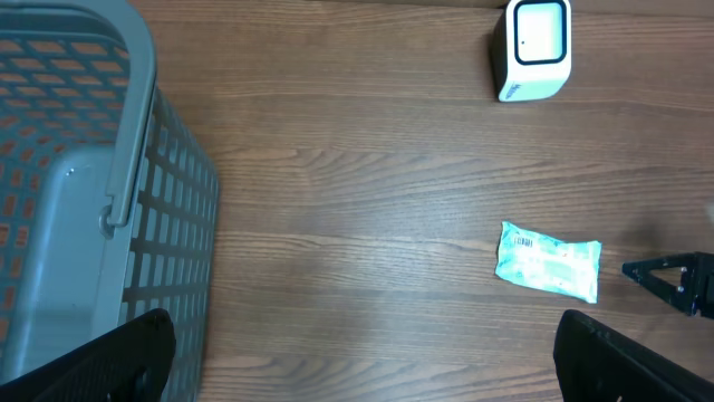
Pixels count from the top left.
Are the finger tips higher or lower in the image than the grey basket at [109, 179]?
lower
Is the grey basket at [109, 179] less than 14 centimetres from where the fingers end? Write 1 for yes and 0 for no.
0
